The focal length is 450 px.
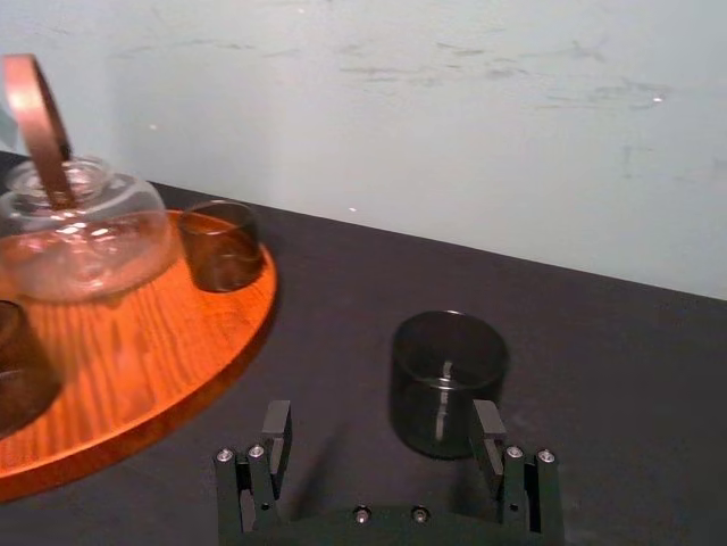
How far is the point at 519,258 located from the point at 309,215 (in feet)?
0.793

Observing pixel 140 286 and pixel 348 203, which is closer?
pixel 140 286

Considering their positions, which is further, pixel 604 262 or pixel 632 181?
pixel 604 262

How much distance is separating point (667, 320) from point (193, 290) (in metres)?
0.394

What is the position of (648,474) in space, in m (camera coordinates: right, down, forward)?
(0.154, 0.106, 0.242)

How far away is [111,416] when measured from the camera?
27.5 cm

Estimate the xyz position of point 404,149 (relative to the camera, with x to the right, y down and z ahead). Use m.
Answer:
(0.039, -0.131, 0.449)

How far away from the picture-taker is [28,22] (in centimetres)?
59.2

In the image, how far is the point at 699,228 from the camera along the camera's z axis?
1.220ft

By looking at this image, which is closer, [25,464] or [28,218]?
[25,464]

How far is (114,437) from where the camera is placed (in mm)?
242

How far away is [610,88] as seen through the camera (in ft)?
1.152

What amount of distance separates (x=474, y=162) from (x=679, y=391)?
0.251 metres

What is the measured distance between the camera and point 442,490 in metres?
0.235

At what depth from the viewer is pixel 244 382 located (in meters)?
0.304

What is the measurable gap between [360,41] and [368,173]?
0.415 ft

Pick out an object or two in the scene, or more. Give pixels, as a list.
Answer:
- glass [445, 381]

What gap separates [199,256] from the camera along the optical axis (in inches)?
14.56
